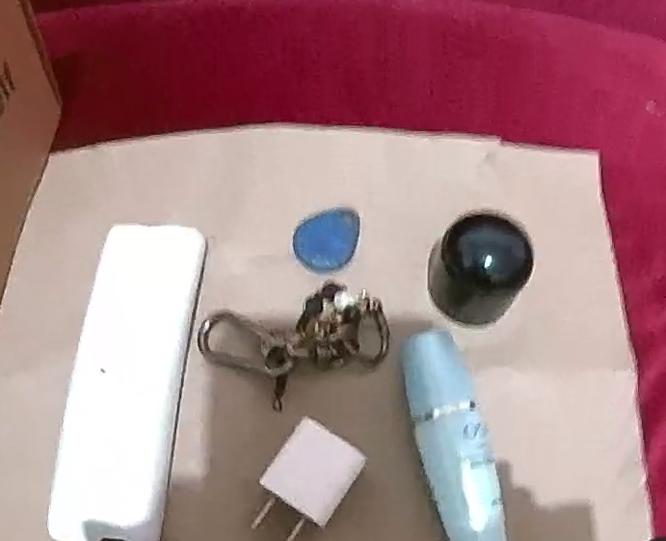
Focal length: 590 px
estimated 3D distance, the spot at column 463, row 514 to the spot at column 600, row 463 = 7.1 cm
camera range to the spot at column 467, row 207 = 26.8 cm
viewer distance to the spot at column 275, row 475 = 19.4 cm
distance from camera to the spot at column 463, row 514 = 18.6 cm
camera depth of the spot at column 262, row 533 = 20.1 cm
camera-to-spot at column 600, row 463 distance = 21.3 cm
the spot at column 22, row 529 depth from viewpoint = 19.8 cm
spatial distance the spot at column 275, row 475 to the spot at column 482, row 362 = 9.7 cm
